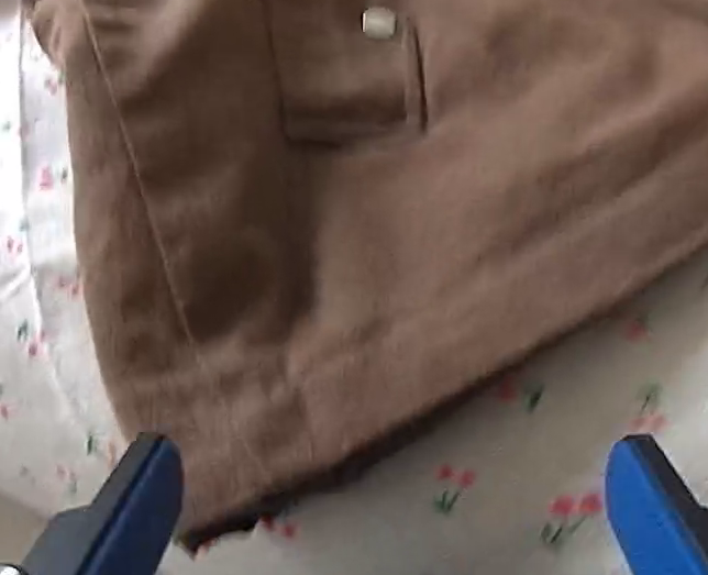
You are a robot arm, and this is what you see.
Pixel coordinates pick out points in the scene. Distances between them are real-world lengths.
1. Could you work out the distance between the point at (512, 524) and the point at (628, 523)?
~9.8 centimetres
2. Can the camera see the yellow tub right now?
no
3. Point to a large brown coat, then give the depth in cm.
(373, 63), 25.1 centimetres
